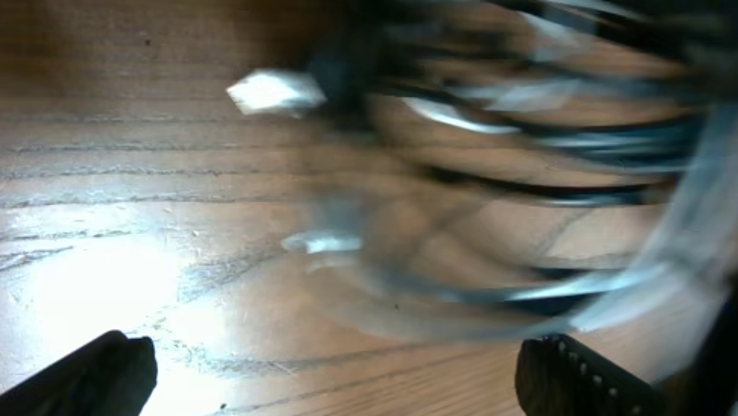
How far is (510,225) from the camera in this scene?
9.72 inches

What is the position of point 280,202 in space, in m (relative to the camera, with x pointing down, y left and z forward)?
(-0.002, 0.032, 0.176)

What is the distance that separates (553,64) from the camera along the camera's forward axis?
225mm

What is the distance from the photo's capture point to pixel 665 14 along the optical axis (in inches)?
10.02

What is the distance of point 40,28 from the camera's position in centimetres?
12.2

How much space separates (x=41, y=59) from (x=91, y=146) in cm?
2.6

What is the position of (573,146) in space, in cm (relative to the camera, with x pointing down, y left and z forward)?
(-3.1, -10.1, 25.2)

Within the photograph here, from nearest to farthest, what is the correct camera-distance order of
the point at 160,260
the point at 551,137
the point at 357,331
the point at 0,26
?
1. the point at 0,26
2. the point at 160,260
3. the point at 357,331
4. the point at 551,137

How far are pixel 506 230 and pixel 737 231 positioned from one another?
250mm

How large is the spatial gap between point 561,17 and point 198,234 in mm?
177

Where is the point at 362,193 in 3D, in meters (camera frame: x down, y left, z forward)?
(-0.006, 0.003, 0.194)

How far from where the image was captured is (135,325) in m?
0.163

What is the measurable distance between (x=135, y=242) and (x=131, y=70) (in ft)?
0.177

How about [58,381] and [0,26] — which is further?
[0,26]

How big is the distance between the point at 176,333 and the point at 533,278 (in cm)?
18.5

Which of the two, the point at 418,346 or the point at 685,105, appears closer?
the point at 418,346

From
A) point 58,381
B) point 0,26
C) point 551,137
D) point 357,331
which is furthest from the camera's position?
point 551,137

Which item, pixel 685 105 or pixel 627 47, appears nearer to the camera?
pixel 627 47

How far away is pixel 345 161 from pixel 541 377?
10.9cm

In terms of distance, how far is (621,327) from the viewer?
0.341 metres

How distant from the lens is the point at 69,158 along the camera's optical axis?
13.6 centimetres

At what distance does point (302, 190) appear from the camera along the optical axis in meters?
0.179

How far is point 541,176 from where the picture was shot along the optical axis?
0.811 feet
